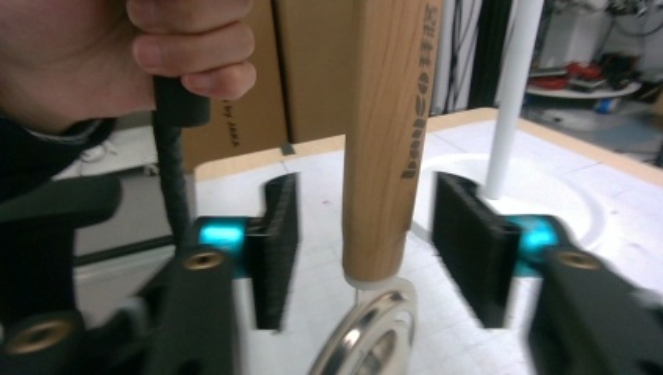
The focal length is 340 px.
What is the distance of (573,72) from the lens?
2629 mm

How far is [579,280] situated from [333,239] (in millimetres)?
285

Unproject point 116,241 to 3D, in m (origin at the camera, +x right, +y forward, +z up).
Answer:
(-0.916, 1.445, -0.228)

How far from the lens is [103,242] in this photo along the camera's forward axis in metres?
1.435

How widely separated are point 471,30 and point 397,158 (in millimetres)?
1422

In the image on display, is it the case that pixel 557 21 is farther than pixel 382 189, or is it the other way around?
pixel 557 21

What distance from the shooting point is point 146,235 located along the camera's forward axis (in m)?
1.470

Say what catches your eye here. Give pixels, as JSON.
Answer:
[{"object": "metal ring", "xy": [368, 335]}]

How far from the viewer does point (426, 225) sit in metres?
0.333

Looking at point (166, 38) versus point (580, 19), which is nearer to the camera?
point (166, 38)

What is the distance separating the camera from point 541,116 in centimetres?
244.4

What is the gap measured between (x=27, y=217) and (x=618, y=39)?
12.884 feet

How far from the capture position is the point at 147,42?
0.485ft

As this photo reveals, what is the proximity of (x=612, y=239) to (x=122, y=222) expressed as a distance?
1749mm

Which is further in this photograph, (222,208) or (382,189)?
(222,208)

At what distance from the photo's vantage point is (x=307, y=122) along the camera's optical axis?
5.966 feet

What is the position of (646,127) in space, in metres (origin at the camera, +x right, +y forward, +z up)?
(2.044, 2.179, 0.394)

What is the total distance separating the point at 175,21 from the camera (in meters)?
0.141
